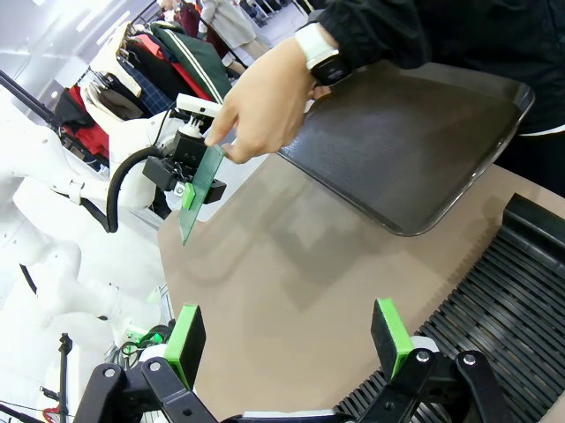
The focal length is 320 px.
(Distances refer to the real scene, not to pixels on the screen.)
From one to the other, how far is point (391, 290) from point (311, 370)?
0.499 ft

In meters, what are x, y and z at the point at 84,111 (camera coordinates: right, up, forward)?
(-1.205, 0.655, 1.595)

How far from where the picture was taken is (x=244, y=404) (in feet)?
1.401

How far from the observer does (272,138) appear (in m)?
0.329

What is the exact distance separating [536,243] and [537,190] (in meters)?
0.095

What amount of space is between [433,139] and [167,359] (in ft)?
1.339

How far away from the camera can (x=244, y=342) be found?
0.501 meters

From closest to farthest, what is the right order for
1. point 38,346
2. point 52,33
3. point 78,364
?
point 78,364 → point 38,346 → point 52,33

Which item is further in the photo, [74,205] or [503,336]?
[74,205]

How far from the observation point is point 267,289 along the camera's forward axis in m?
0.538

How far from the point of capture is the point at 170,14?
3101 mm

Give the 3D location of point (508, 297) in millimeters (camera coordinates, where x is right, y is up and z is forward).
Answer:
(239, -83, 272)

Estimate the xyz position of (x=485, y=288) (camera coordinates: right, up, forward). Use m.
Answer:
(0.220, -0.076, 0.296)

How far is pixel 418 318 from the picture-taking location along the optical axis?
1.142 feet

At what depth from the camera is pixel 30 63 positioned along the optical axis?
2788mm

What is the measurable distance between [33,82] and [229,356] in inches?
183.85

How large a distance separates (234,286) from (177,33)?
161.6cm

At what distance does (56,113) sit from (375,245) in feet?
6.821

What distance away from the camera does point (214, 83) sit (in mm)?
1658

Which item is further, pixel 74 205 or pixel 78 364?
pixel 74 205

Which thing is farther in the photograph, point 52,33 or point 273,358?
point 52,33

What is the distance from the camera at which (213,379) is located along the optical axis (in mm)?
495

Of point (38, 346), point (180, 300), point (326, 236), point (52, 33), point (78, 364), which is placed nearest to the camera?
point (326, 236)
